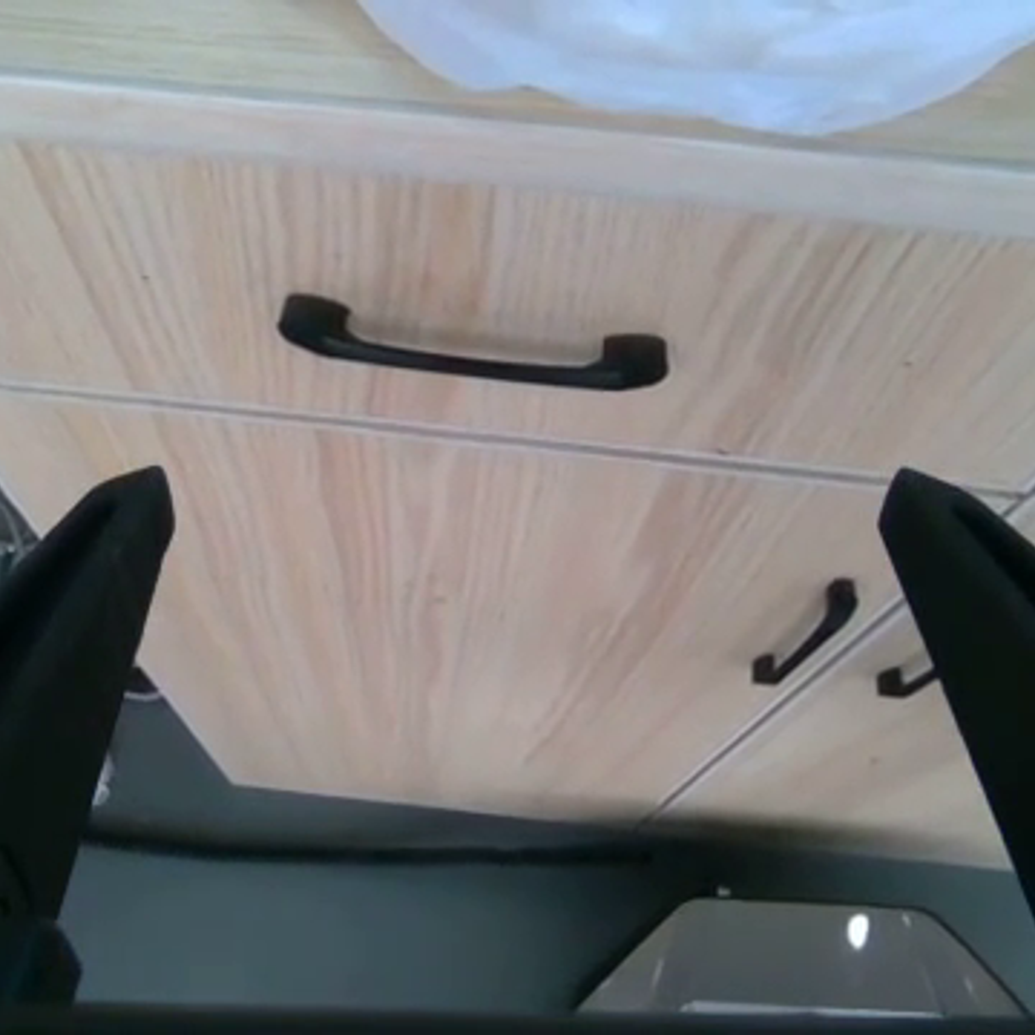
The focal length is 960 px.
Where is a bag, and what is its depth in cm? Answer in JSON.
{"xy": [789, 67], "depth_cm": 21.7}
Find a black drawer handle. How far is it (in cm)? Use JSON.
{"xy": [898, 688], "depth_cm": 54.9}
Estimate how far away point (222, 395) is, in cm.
36.4
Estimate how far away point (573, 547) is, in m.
0.449
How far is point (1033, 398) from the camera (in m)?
0.320
